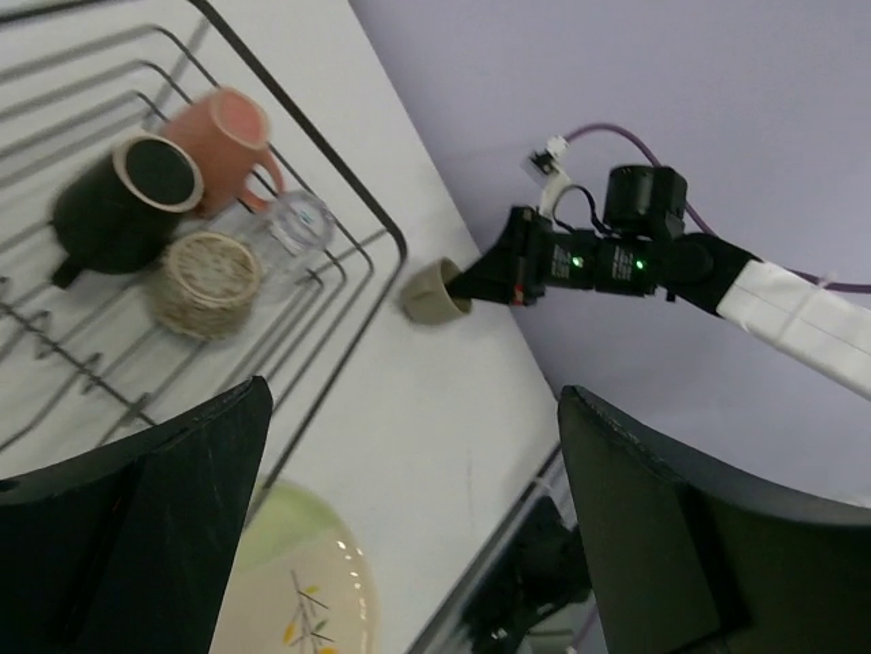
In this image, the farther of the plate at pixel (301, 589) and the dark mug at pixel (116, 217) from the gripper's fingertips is the plate.
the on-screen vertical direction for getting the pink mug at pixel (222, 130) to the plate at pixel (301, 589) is down
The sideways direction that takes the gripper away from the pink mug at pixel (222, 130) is right.
